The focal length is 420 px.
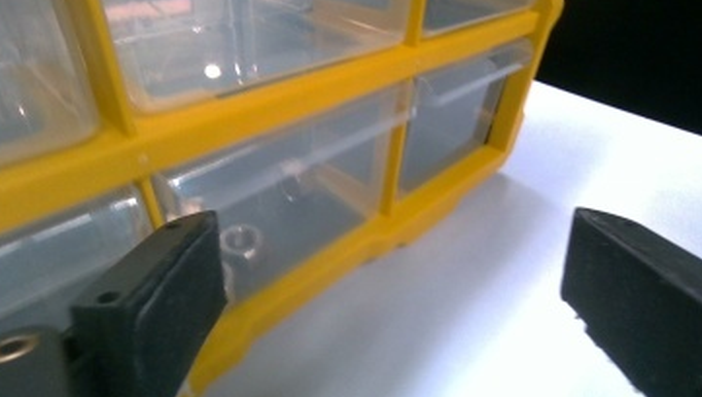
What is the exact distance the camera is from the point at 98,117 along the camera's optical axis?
4.26 inches

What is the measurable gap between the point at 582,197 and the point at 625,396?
6.12 inches

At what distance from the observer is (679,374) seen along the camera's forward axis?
66 mm

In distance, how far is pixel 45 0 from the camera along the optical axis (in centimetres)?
9.1

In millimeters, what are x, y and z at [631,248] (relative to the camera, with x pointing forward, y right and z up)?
(77, 52, -9)

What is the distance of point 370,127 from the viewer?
6.96 inches

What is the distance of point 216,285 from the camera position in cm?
9.2

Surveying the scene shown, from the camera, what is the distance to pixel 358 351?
19.8cm

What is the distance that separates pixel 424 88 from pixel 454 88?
23 mm

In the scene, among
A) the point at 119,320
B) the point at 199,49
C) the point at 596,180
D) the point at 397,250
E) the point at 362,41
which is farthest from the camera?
the point at 596,180

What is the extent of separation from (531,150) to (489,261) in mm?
148

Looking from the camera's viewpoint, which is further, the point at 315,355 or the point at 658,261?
the point at 315,355

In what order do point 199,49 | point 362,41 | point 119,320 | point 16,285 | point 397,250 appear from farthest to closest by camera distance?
point 397,250 → point 362,41 → point 199,49 → point 16,285 → point 119,320

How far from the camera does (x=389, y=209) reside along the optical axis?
0.235 metres

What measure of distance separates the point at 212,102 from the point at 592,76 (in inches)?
25.76

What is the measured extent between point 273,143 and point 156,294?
88 millimetres

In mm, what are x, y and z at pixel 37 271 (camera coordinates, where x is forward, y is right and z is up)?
(106, -79, -19)

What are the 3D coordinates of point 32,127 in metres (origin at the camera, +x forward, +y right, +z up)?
(0.101, -0.077, 0.017)

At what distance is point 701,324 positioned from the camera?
2.46 inches

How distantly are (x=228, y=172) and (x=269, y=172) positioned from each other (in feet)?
0.050

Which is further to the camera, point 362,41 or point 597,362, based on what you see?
point 597,362

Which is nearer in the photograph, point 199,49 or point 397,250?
point 199,49

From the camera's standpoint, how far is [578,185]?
0.319m
